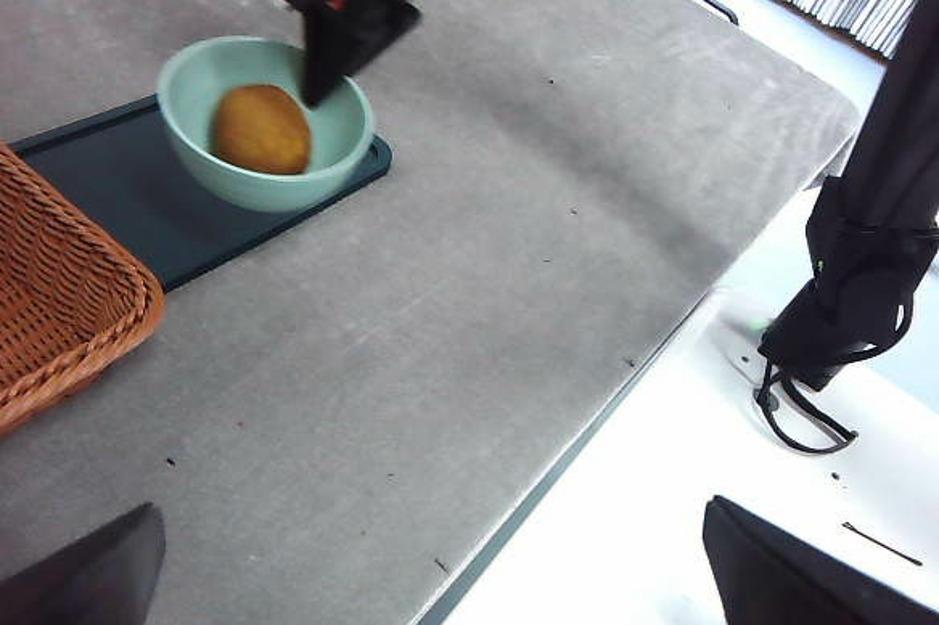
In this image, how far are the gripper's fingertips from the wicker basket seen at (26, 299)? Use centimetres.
39cm
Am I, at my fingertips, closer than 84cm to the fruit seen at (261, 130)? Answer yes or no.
Yes
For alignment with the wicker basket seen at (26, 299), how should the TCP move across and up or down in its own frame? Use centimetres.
Left by 24cm, down by 5cm
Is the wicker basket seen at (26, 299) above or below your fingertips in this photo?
Above
